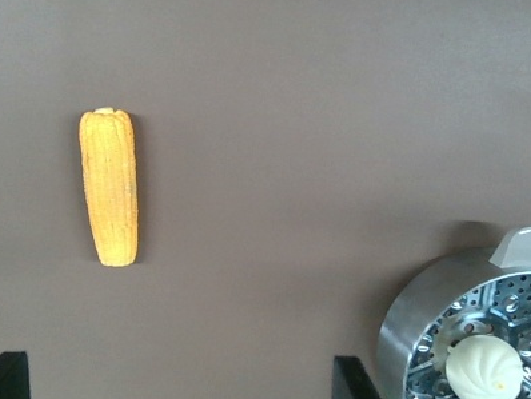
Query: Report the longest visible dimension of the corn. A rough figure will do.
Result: 16 cm
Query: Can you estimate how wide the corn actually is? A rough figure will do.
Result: 5 cm
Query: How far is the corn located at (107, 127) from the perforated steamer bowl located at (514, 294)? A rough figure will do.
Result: 47 cm
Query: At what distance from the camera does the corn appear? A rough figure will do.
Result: 48 cm
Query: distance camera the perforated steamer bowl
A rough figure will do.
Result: 57 cm
